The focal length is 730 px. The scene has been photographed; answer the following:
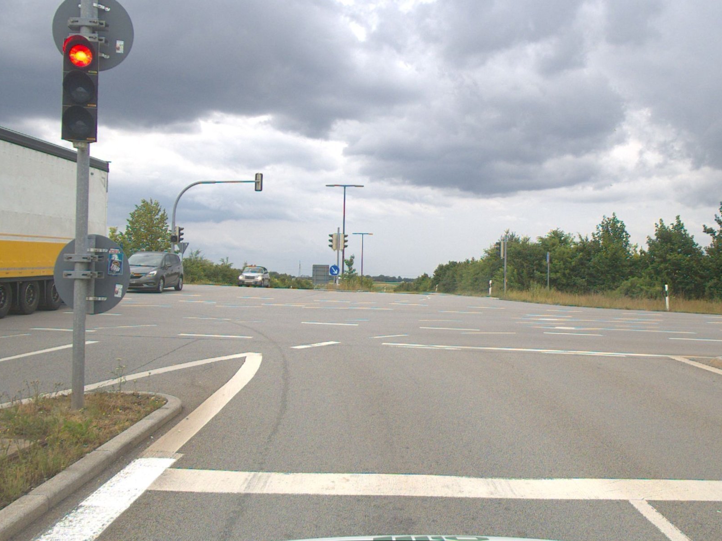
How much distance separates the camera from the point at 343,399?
8.37m

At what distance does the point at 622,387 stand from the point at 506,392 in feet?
5.73

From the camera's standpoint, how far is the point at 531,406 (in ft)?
26.7

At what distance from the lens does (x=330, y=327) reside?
17.2 metres

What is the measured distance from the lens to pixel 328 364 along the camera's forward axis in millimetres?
10986

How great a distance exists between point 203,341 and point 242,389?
5.10 m

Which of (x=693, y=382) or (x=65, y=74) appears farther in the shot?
(x=693, y=382)

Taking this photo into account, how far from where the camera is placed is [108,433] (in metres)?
6.16

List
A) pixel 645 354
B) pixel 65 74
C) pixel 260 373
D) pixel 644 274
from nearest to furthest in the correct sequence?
pixel 65 74 → pixel 260 373 → pixel 645 354 → pixel 644 274

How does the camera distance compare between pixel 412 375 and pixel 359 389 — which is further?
pixel 412 375

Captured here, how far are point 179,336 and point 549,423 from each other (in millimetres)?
8749

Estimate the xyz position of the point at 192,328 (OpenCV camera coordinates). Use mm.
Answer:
(-3592, 1192, 15724)

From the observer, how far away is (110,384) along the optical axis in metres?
8.98

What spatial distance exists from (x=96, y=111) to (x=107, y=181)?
52.8 feet

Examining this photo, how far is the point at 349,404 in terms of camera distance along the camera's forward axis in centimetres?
813

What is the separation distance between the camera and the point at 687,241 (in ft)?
144

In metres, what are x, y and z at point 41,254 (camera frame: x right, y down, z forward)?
(-7.81, -0.39, 18.20)

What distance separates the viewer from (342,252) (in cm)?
4892

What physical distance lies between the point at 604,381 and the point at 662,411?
2.06 meters

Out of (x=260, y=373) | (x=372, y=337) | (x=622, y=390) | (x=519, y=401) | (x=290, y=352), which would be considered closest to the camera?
(x=519, y=401)

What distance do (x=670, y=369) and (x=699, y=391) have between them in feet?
6.93

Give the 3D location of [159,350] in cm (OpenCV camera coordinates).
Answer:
(-331, 126, 1211)

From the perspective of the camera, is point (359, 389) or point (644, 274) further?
point (644, 274)
